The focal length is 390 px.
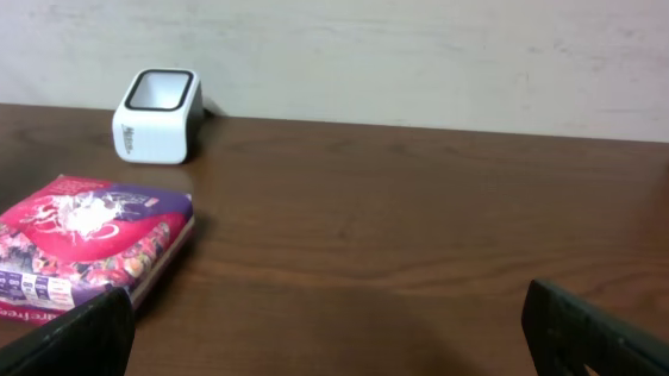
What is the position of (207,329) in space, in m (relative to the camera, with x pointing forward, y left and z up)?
(0.282, 0.093, -0.103)

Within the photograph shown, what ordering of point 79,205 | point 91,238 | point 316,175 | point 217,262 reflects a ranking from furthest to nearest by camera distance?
point 316,175
point 217,262
point 79,205
point 91,238

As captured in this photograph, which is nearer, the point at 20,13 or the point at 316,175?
the point at 316,175

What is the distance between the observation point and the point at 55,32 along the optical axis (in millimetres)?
535

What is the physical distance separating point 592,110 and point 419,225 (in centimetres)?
39.7

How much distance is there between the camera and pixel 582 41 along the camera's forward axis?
0.543m

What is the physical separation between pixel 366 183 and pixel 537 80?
32.2cm

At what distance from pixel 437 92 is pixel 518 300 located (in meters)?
0.352

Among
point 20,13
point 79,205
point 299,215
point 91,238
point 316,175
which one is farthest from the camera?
point 20,13

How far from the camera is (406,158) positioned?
1.714ft

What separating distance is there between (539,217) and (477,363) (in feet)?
0.714

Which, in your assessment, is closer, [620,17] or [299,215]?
[299,215]

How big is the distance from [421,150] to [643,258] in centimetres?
27.0

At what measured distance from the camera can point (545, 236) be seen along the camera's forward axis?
39.8cm

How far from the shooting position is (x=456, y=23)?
531 millimetres

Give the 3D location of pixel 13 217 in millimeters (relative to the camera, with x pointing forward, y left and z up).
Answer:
(279, 240, -22)

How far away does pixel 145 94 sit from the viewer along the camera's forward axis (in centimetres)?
47.1

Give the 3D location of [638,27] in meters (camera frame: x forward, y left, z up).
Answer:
(0.534, -0.416, 0.220)

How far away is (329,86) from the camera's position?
0.579m

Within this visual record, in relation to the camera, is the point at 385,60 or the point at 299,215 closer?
the point at 299,215

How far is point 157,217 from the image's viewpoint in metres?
0.300

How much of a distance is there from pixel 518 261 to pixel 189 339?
291 mm

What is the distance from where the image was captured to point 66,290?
24.4 cm
